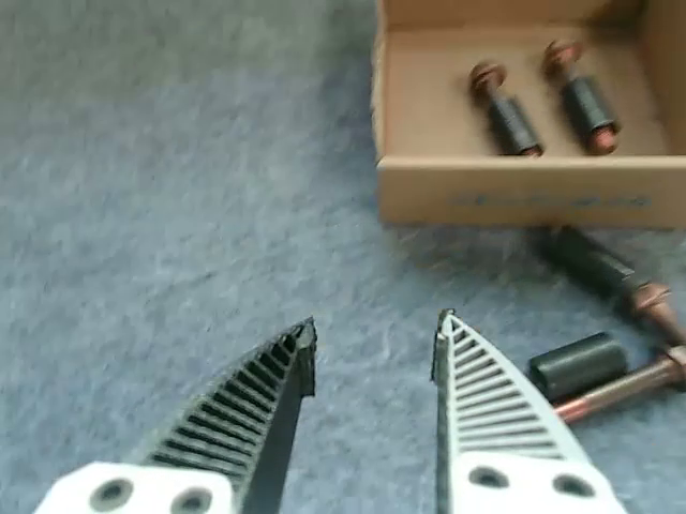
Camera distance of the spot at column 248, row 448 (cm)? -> Around 8.7 cm
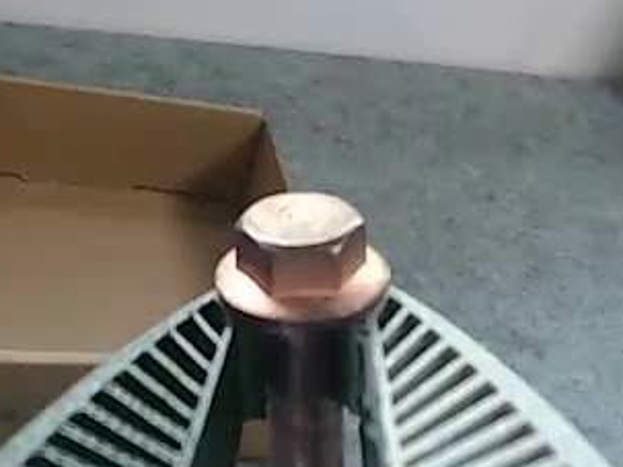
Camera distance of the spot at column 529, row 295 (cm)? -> Around 46.6 cm
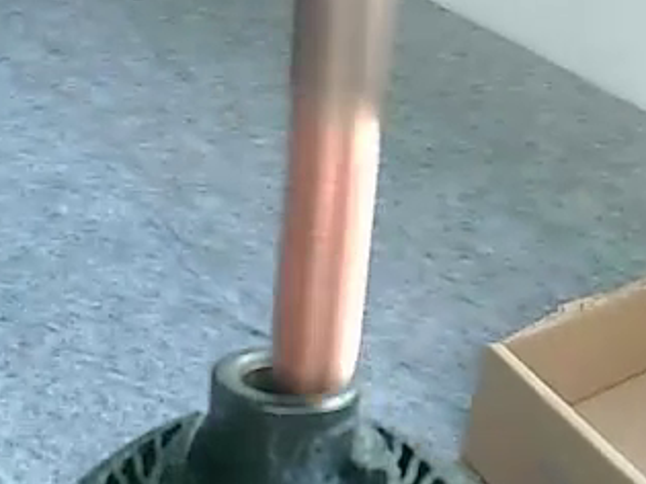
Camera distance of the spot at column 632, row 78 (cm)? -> Around 54.4 cm
